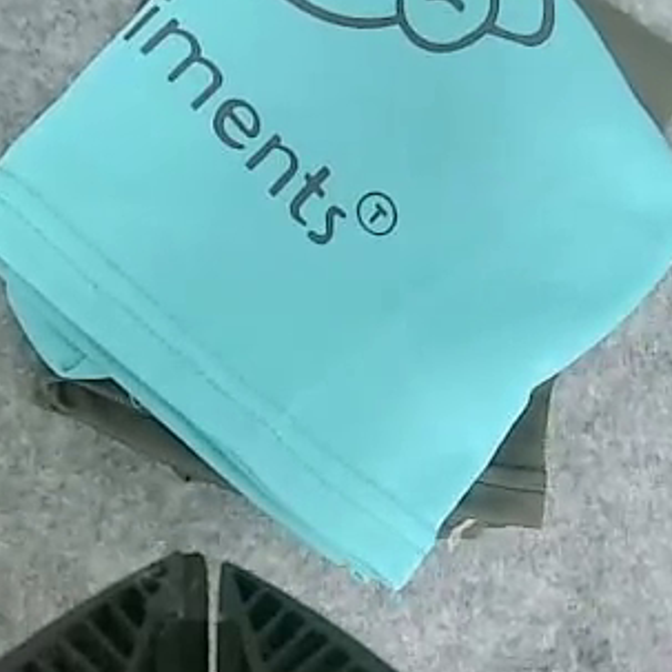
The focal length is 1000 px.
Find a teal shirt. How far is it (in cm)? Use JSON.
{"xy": [369, 267], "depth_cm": 26.1}
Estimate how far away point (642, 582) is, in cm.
34.4
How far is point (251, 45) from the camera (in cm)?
25.3
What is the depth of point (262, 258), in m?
0.251
